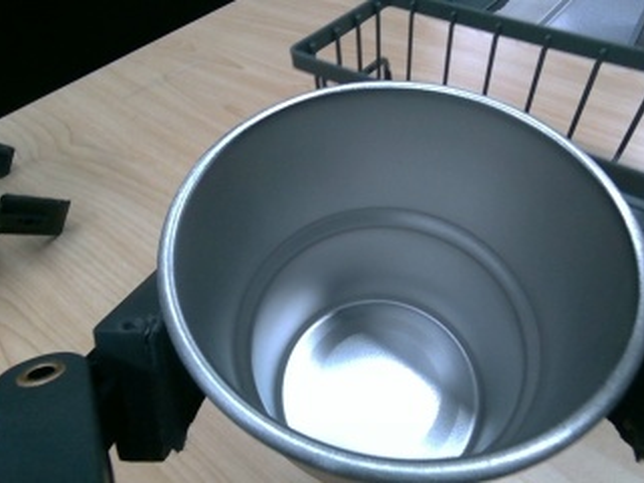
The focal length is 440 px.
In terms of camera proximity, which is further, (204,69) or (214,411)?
(204,69)

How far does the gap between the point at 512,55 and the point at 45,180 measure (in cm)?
40.8

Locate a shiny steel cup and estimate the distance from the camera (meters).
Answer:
(405, 292), 0.127 meters

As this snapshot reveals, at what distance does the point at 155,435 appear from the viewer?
0.070 meters

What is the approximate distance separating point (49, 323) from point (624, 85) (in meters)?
0.452

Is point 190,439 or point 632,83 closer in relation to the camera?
point 190,439

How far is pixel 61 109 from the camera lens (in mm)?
407

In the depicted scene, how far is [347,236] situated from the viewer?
11.0 centimetres

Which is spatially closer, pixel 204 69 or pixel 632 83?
pixel 632 83

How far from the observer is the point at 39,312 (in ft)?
0.863

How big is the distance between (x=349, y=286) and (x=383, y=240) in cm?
2.2

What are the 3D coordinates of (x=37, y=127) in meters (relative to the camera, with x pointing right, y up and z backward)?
(-0.245, 0.098, -0.392)

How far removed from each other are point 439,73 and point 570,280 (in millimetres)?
353

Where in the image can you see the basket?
[572,69]

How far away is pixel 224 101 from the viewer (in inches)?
15.30

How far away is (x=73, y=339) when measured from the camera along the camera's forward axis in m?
0.248

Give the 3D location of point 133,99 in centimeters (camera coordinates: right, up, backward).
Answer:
(-16.9, 12.8, -40.5)

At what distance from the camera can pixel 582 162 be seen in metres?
0.068

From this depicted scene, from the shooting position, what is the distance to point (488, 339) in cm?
10.2
